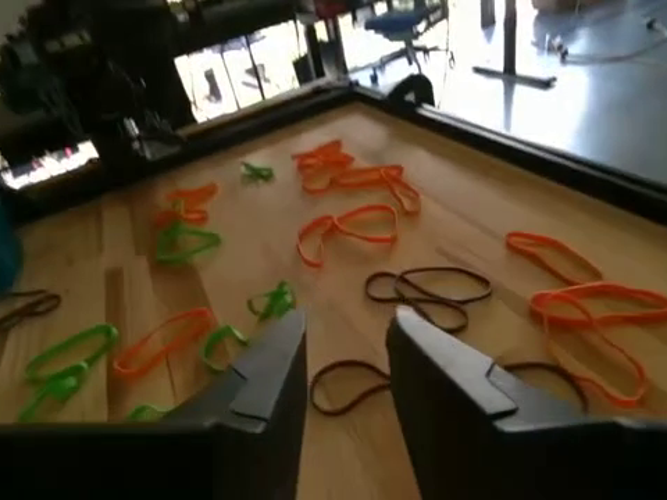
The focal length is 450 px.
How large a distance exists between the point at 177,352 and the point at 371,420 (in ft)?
0.510

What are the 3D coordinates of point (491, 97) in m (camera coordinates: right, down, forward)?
(0.993, -0.962, 2.898)

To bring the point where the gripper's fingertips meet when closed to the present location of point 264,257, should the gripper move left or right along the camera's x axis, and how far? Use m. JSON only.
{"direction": "left", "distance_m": 0.067}

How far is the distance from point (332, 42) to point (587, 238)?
3.053 meters

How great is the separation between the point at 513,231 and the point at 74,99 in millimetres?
523

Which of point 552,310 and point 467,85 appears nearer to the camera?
point 552,310

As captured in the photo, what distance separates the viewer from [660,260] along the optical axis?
30.8cm

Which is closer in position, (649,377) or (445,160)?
(649,377)

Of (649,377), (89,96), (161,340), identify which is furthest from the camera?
(89,96)

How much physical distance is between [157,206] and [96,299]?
17.2cm

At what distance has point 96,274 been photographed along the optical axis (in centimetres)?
44.0

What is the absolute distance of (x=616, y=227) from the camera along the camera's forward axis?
0.345m

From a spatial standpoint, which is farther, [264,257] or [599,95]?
[599,95]

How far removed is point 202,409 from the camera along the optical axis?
6.0 centimetres

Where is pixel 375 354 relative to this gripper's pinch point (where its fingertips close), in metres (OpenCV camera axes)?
(0.022, 0.048, 0.180)

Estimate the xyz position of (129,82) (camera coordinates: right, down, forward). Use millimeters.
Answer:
(-263, -216, 566)

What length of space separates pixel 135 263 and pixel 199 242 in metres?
0.067

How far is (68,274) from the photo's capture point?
0.451 metres

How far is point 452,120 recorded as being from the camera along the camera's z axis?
53.7 centimetres

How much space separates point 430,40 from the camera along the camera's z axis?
347.0 centimetres

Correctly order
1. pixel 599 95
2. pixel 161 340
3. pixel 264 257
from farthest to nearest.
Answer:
pixel 599 95
pixel 264 257
pixel 161 340

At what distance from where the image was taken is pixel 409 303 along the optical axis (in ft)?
1.050

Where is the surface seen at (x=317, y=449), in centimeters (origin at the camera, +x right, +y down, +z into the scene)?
(-0.9, 10.8, 24.2)

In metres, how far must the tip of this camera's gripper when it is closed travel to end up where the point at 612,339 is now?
0.221

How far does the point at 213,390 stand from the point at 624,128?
8.722 feet

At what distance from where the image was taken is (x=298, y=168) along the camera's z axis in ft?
1.784

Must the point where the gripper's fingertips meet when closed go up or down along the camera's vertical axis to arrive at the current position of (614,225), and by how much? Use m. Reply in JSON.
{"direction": "up", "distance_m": 0.037}
